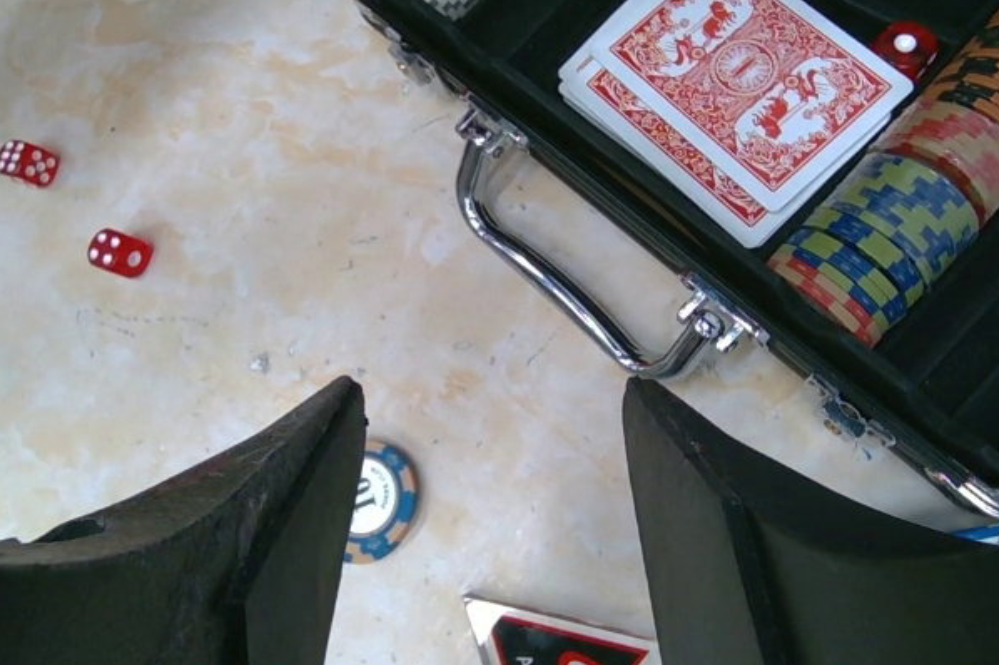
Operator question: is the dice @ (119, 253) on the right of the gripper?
No.

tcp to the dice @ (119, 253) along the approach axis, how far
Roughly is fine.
Approx. 13 centimeters.

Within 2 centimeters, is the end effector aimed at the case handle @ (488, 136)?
No.

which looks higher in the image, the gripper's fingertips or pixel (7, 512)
The gripper's fingertips.

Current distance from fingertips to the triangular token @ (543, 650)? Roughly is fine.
Approx. 13 centimeters.

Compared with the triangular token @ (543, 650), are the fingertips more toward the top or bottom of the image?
Top.

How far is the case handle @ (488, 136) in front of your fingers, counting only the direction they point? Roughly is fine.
Approx. 13 centimeters.

